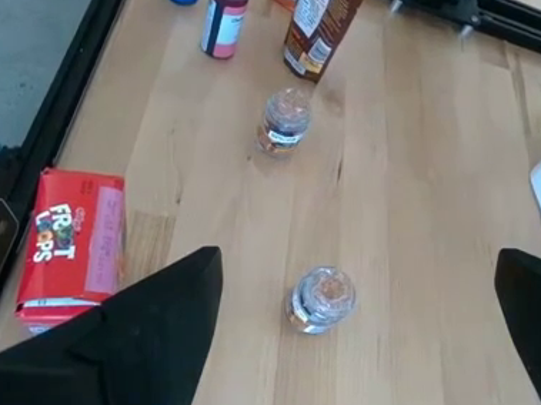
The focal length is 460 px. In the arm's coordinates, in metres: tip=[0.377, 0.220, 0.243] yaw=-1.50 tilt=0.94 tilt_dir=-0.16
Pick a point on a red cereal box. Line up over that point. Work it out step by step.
Red cereal box: pixel (70, 245)
Spot straight below the gripper: (223, 398)
Offset right in the picture ≈ -0.093 m
Offset up in the picture ≈ 0.048 m
Picture right, in the arm's axes = (cos(yaw), sin(yaw)) = (cos(-1.50), sin(-1.50)) = (0.071, -0.997)
Picture up, in the arm's axes = (-sin(yaw), cos(yaw)) = (0.997, 0.071)
Move = offset right · picture right + offset up · picture up = -0.093 · (0.071, -0.997) + 0.048 · (0.997, 0.071) = (0.041, 0.096) m
Goal = tip + move = (0.377, 0.220) + (0.041, 0.096) = (0.418, 0.316) m
Length of the move = √(0.041² + 0.096²) = 0.104 m
Lined up already (within 0.02 m)? 0.104 ≥ 0.02, so no
